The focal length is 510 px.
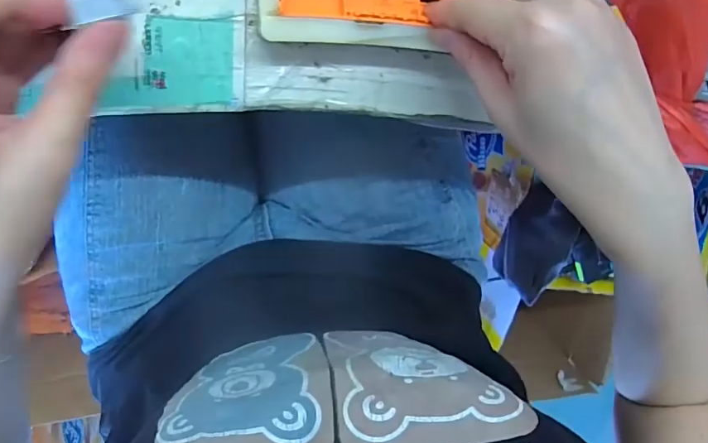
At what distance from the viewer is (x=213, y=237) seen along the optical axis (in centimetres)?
36.2

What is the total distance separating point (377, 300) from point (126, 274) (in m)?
0.18

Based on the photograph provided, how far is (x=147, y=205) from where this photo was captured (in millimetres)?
326

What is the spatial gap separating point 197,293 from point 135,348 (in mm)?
66

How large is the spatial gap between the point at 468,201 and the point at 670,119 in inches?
7.07

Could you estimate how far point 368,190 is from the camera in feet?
1.22

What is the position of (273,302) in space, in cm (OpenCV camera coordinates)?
(-5.3, 5.4, 33.1)

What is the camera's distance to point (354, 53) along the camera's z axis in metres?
0.24

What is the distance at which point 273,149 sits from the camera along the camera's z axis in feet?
1.23

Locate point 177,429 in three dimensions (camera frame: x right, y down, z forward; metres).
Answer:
(-0.074, 0.090, 0.197)

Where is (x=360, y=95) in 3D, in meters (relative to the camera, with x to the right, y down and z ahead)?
(0.005, -0.063, 0.250)

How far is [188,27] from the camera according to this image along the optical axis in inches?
8.50

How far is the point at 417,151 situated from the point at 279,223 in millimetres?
117

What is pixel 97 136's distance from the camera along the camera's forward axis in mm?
307

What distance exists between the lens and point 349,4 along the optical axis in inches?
8.36

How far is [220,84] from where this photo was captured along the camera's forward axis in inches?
9.04
